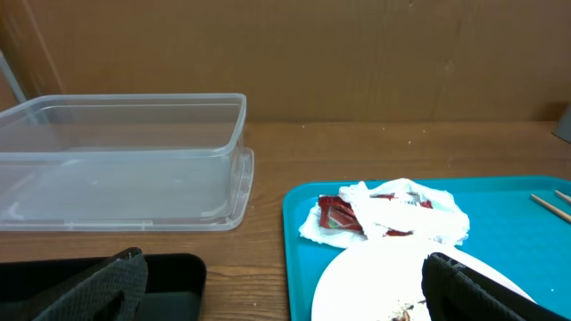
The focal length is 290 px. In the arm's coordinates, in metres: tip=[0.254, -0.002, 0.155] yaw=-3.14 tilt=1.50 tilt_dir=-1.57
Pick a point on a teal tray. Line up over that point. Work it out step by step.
Teal tray: pixel (518, 240)
Where the gripper would land: below the image
Offset right in the image ~ 0.264 m
Offset up in the image ~ 0.170 m
Image right, in the arm's axes = (cos(yaw), sin(yaw)) = (cos(-3.14), sin(-3.14)) = (-1.000, -0.002)
Image up, in the arm's axes = (-sin(yaw), cos(yaw)) = (0.002, -1.000)
Move = offset right * image right + offset up * image up = 0.264 * (-1.000, -0.002) + 0.170 * (0.002, -1.000) = (-0.264, -0.171) m
Target = tip + move = (0.254, -0.002) + (-0.264, -0.171) = (-0.010, -0.173) m
Distance to move = sqrt((-0.264)**2 + (-0.171)**2) = 0.315 m
Already lined up (within 0.02 m)? 0.315 >= 0.02, so no
